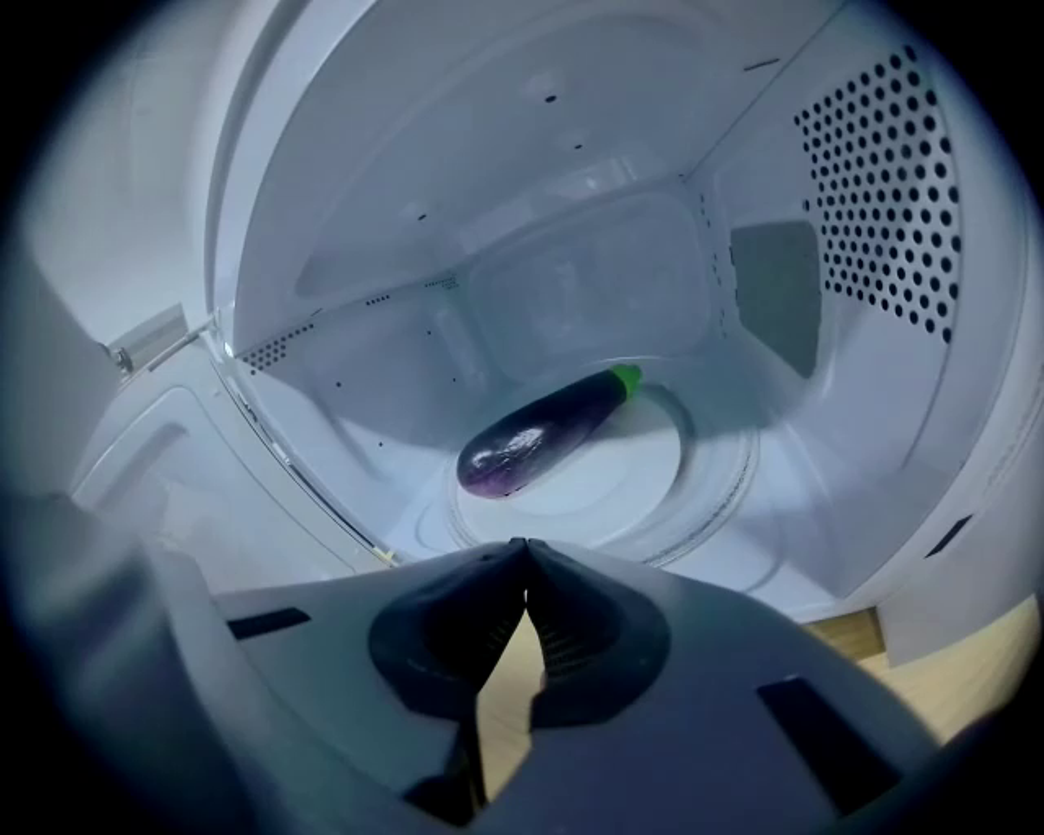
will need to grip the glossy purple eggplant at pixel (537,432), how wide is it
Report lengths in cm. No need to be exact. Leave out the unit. 4
